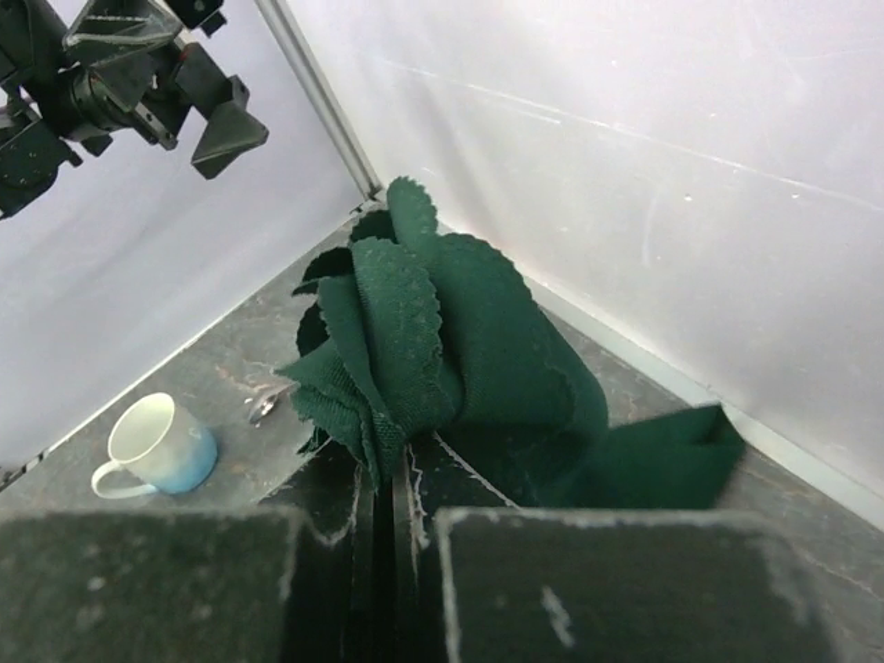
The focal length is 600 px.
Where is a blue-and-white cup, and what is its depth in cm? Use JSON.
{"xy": [162, 445], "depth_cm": 63.0}
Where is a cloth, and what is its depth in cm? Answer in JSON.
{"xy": [434, 352], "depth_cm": 11.9}
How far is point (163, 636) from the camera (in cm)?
3.0
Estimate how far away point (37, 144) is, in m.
0.473
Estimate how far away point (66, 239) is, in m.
0.803
